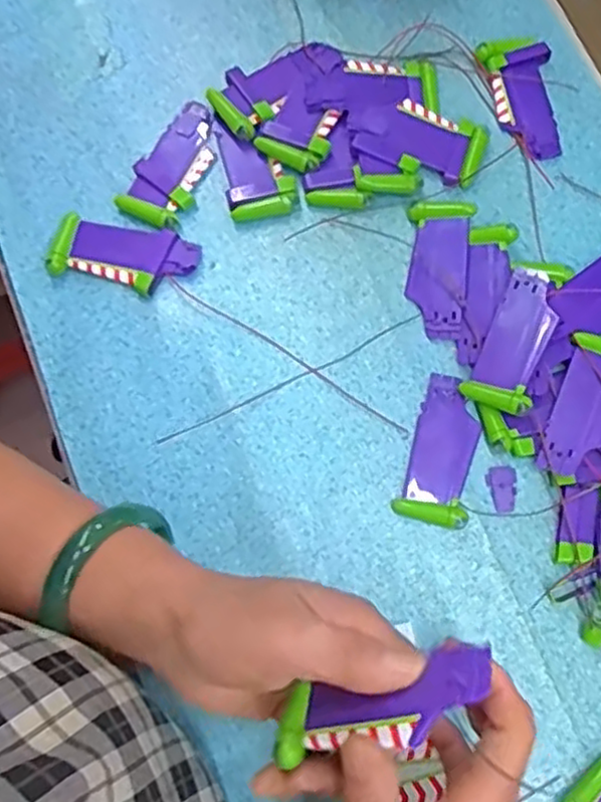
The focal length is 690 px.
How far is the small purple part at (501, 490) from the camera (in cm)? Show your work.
Opposite edges: (499, 465), (506, 514)
Real size ≈ 2.9 cm
Size in the image = √((506 - 499)² + (514 - 465)²) = 49 px
Distance = focal length × real size / size in the image = 690 × 2.9 / 49 = 40.8 cm
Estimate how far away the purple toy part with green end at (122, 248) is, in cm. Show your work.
Opposite edges: (52, 238), (195, 270)
Real size ≈ 9.2 cm
Size in the image = √((195 - 52)² + (270 - 238)²) = 147 px
Distance = focal length × real size / size in the image = 690 × 9.2 / 147 = 43.2 cm
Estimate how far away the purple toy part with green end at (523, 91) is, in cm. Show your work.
Opposite edges: (521, 38), (534, 159)
Real size ≈ 8.3 cm
Size in the image = √((534 - 521)² + (159 - 38)²) = 122 px
Distance = focal length × real size / size in the image = 690 × 8.3 / 122 = 46.9 cm
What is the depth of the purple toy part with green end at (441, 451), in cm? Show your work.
Opposite edges: (457, 379), (414, 520)
Real size ≈ 8.8 cm
Size in the image = √((457 - 414)² + (520 - 379)²) = 147 px
Distance = focal length × real size / size in the image = 690 × 8.8 / 147 = 41.3 cm
